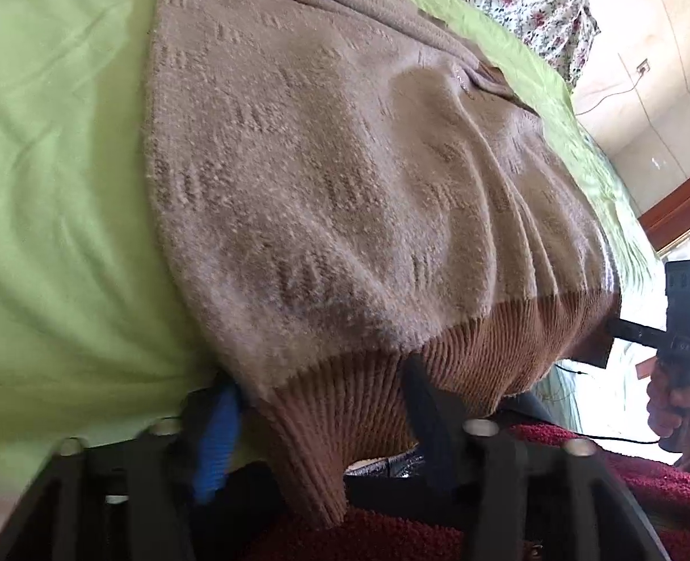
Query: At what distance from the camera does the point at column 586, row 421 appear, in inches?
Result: It's roughly 35.3 in from the lens.
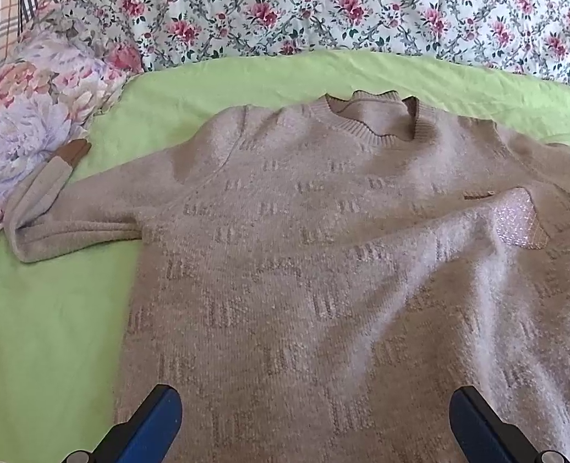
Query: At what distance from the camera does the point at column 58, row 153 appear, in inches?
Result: It's roughly 16.1 in from the lens.
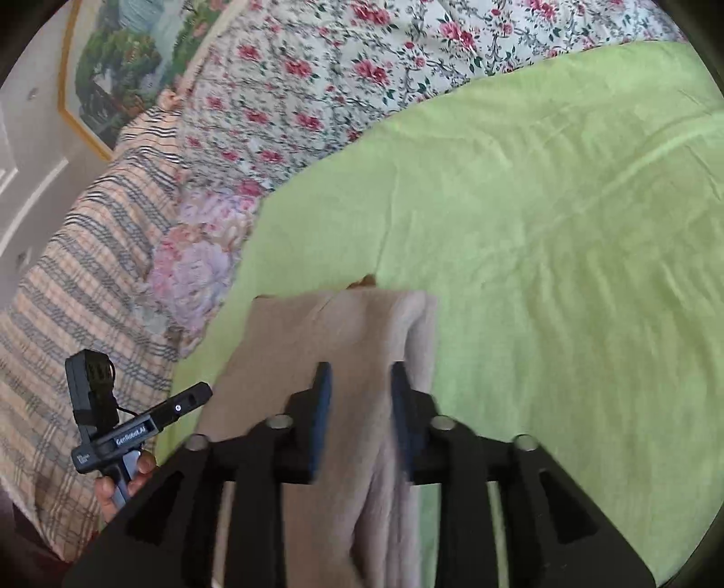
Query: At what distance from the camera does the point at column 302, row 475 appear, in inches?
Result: It's roughly 2.5 in from the lens.
